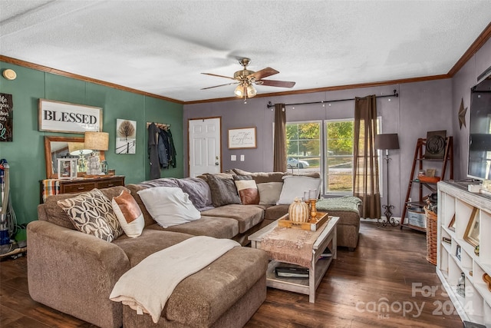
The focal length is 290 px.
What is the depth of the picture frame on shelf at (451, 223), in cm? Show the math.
Endpoints: (453, 214), (452, 231)
Physical span ≈ 15.7 cm
Span in pixels = √((453 - 452)² + (231 - 214)²) = 17 px
Distance from the camera = focal length · physical span / span in pixels = 290 · 15.7 / 17 = 267.8 cm
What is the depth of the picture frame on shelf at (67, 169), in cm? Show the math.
Endpoints: (67, 157), (67, 179)
Physical span ≈ 30.3 cm
Span in pixels = 179 - 157 = 22 px
Distance from the camera = focal length · physical span / span in pixels = 290 · 30.3 / 22 = 399.4 cm
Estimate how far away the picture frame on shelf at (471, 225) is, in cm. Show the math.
Endpoints: (474, 207), (473, 246)
Physical span ≈ 30.0 cm
Span in pixels = √((474 - 473)² + (246 - 207)²) = 39 px
Distance from the camera = focal length · physical span / span in pixels = 290 · 30.0 / 39 = 223.1 cm
